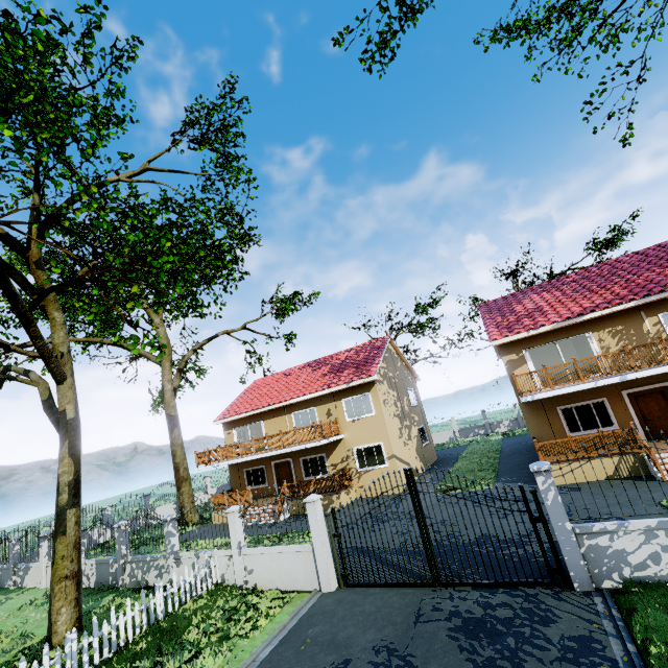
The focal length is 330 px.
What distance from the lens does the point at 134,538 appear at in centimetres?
2392

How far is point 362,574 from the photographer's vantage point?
9.45 m

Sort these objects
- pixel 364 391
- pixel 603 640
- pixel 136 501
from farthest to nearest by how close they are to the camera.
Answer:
pixel 136 501
pixel 364 391
pixel 603 640

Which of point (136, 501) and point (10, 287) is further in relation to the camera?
point (136, 501)

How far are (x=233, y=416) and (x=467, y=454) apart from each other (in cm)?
1805

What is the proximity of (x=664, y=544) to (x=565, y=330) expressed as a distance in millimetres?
11607

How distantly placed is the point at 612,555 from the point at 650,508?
15.7 feet

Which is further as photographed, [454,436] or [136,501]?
[136,501]

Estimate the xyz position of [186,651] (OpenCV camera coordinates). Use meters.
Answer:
(-3.47, 7.47, 7.85)

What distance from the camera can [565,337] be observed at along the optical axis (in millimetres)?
16297

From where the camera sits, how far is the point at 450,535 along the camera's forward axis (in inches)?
452

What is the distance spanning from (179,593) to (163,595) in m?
1.55

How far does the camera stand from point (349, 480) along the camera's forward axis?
20188mm

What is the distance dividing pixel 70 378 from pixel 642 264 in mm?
26442

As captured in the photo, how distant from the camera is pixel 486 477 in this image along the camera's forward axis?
17938 millimetres

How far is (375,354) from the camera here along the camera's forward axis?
23078 millimetres

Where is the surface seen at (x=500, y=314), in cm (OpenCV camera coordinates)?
(980, -114, 1966)

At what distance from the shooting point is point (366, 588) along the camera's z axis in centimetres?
928

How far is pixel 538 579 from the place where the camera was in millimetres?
7625

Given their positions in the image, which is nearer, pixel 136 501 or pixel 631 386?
pixel 631 386

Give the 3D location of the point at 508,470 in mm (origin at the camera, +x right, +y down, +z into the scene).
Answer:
(9626, 7500, 18391)

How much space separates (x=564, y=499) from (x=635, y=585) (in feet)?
20.7

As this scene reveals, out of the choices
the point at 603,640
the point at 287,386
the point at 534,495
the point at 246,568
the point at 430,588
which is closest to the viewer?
the point at 603,640
